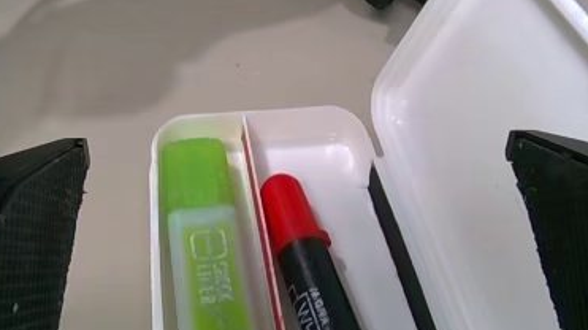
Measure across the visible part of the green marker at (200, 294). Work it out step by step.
True size: about 2.2 cm
Opposite edges: (176, 298), (245, 287)
Size in pixels = sqrt((245 - 176)^2 + (298 - 287)^2) = 70 px
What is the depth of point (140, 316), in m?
0.220
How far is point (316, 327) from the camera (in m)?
0.188
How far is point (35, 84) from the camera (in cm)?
31.1
